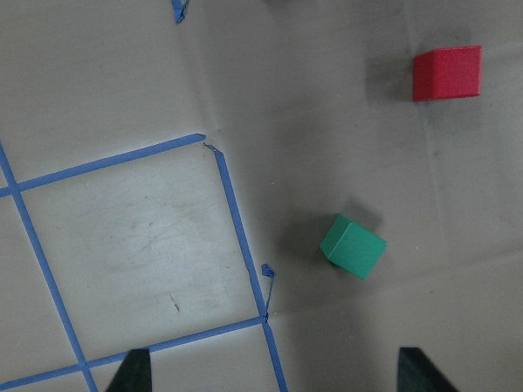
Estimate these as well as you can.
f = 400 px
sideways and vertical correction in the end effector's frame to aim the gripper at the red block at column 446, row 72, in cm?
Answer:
18.7 centimetres right / 16.8 centimetres up
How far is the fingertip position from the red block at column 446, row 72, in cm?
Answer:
approximately 36.7 centimetres
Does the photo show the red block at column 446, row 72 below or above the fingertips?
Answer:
above
